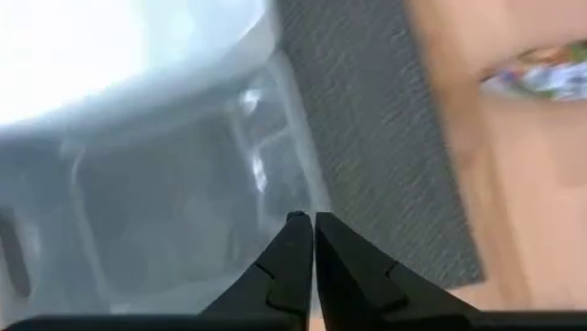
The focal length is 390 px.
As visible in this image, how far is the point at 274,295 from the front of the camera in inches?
2.48

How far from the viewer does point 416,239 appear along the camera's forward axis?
0.853ft

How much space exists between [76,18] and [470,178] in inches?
11.21

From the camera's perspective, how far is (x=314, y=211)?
0.878ft

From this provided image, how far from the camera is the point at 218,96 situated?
0.28m

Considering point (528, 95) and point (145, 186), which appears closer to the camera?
point (528, 95)

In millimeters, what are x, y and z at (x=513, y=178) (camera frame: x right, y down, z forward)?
(139, 8, 251)

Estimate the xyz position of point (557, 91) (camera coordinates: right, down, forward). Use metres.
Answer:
(0.150, -0.042, 0.227)

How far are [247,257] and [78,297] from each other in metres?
0.14

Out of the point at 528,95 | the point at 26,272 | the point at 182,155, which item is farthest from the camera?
the point at 26,272

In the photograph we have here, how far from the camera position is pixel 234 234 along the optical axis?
0.905 ft

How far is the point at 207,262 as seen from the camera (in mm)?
279

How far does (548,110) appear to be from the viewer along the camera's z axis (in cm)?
24.8

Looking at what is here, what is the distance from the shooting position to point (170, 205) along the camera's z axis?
0.924ft

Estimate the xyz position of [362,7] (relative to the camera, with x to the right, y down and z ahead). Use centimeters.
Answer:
(4.5, -10.4, 26.2)

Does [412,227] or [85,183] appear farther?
[85,183]

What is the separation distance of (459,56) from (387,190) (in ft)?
0.32

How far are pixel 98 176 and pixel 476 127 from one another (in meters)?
0.27

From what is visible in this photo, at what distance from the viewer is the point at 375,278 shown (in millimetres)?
70

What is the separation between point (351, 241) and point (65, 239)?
0.924 ft

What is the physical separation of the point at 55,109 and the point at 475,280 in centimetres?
30.4

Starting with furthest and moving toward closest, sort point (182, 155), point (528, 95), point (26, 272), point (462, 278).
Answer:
point (26, 272) > point (182, 155) > point (462, 278) > point (528, 95)
